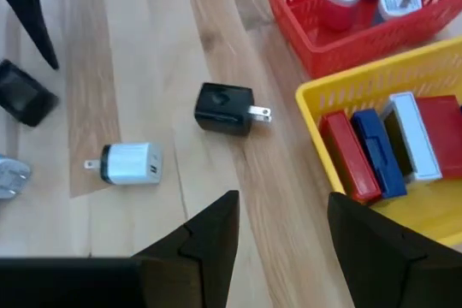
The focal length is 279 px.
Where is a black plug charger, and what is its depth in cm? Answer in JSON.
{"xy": [224, 108], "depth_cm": 20.2}
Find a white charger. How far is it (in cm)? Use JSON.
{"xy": [131, 162], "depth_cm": 19.6}
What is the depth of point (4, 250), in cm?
21.0
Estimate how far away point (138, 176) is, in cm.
19.7
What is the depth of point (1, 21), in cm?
29.2
